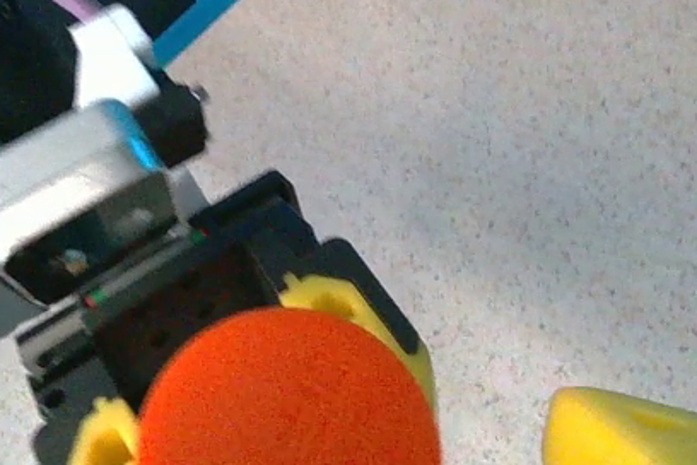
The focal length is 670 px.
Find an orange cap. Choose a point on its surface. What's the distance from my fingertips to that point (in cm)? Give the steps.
Where the fingertips would meet: pixel (261, 422), depth ≈ 9.3 cm
Orange cap: pixel (289, 440), depth ≈ 10.0 cm
Ahead = object depth - fingertip depth = 10.0 - 9.3 = 0.7 cm
Right of the fingertips ≈ 0.4 cm
Down from the fingertips ≈ 0.5 cm
Straight-line distance = sqrt(ahead^2 + right^2 + down^2) = sqrt(0.7^2 + 0.4^2 + 0.5^2) = 0.9 cm
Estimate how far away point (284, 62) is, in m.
0.666
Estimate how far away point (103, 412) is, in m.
0.170
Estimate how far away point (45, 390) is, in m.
0.183
